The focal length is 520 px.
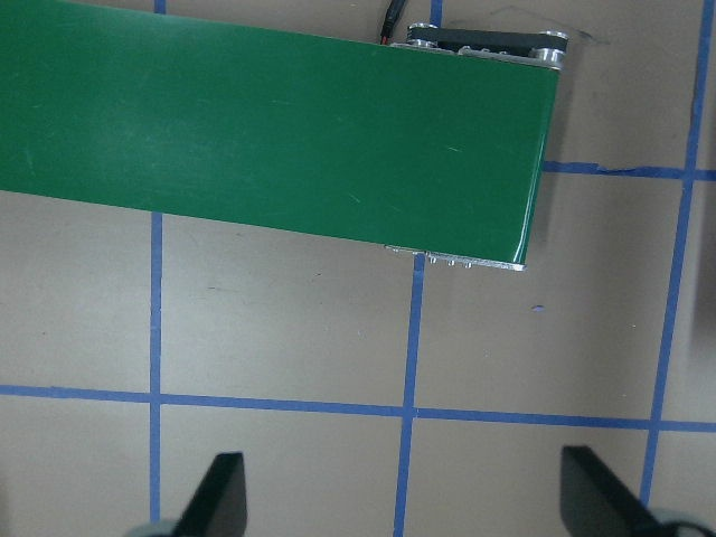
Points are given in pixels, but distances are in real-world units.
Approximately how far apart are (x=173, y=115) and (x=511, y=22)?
0.30 metres

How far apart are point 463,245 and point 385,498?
0.28m

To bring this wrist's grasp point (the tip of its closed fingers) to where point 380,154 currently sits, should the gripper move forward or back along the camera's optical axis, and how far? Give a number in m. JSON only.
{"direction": "forward", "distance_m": 0.242}

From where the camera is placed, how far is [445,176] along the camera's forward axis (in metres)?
0.40

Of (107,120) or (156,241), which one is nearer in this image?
(107,120)

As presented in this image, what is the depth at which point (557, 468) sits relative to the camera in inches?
20.06

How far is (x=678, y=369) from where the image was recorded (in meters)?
0.50

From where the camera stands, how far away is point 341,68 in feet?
1.29

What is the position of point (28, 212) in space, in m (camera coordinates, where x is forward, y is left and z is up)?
(0.479, 0.313, 0.049)

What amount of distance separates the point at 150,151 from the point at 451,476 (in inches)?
15.95

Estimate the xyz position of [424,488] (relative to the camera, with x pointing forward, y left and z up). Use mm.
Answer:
(513, -59, -222)

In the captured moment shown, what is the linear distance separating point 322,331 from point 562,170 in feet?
0.88

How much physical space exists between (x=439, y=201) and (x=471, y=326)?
0.14 metres

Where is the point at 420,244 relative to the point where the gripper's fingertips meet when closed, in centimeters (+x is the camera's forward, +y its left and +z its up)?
(24.7, -3.3, 7.6)

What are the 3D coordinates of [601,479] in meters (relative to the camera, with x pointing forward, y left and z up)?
(0.123, -0.057, -0.051)

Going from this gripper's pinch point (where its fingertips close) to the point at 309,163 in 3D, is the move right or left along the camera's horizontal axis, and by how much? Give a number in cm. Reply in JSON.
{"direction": "left", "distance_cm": 5.4}

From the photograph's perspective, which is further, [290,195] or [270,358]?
[270,358]

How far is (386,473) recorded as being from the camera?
511mm

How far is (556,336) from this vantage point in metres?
0.49

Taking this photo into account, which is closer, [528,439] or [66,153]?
[66,153]

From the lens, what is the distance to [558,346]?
0.49 m

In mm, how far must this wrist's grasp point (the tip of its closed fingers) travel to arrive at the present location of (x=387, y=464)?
377

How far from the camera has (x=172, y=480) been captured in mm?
514

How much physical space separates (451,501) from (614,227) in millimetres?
309

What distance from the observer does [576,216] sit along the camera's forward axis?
478 mm
